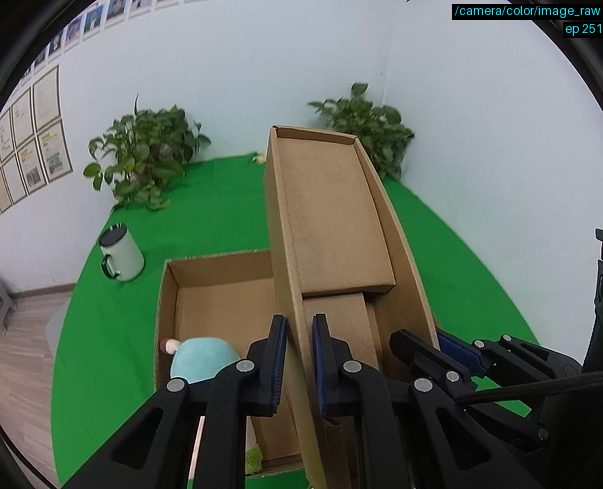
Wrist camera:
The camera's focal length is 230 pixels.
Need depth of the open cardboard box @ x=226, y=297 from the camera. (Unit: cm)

Depth: 45.2cm.

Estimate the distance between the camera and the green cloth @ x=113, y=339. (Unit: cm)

Its depth is about 35.4cm.

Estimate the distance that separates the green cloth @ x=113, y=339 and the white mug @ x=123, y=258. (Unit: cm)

Estimated: 18.6cm.

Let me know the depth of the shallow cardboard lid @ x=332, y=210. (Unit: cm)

That's 17.0cm.

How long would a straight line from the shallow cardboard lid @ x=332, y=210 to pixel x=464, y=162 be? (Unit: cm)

approx 73.0cm

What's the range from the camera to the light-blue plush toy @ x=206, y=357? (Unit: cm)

That's 27.8cm.

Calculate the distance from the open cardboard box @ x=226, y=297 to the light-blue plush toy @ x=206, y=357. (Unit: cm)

Best guess: 18.5cm.

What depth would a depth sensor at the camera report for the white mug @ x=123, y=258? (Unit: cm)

41.9cm.

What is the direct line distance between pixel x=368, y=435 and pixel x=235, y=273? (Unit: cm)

The distance is about 43.8cm.

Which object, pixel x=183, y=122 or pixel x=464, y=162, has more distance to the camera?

Pixel x=183, y=122 is further.

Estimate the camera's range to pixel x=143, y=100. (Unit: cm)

The depth is 66.4cm.

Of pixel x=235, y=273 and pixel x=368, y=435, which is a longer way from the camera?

That would be pixel x=235, y=273.

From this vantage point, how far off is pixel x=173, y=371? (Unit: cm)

25.3cm, roughly.

